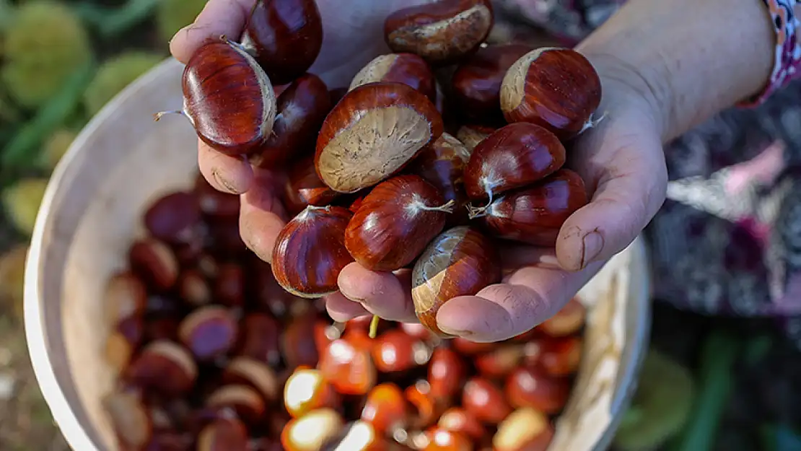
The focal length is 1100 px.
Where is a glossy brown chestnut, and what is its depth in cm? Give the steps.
Location: (373, 135)
Edges: (317, 173), (428, 97)
Apparent span = √((428 - 317)² + (173 - 97)²) = 135 px
Physical span ≈ 3.4 cm
Depth = focal length · physical span / apparent span = 1100 · 3.4 / 135 = 27.7 cm
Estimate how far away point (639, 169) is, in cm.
27.8
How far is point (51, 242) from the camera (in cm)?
34.5
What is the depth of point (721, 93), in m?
0.331
